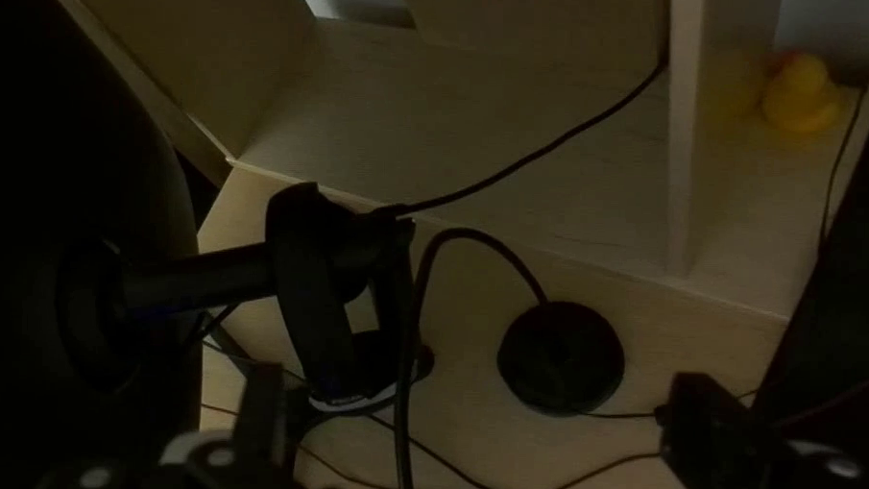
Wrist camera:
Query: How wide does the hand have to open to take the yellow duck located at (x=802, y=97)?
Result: around 7.1 cm
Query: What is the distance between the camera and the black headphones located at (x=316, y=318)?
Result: around 53.0 cm
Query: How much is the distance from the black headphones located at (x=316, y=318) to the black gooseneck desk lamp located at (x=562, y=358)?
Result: around 30.7 cm
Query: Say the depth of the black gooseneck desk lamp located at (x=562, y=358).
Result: around 71.6 cm
